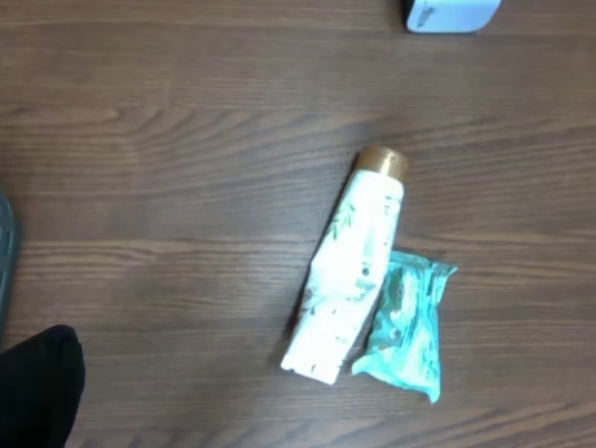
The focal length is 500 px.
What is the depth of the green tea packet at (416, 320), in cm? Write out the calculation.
Real size ≈ 11.6 cm
Opposite edges: (394, 385), (437, 262)
Size in the image = √((437 - 394)² + (385 - 262)²) = 130 px
Distance = focal length · real size / size in the image = 500 · 11.6 / 130 = 44.6 cm
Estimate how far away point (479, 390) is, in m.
0.466
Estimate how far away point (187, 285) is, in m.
0.445
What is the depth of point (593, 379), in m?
0.484
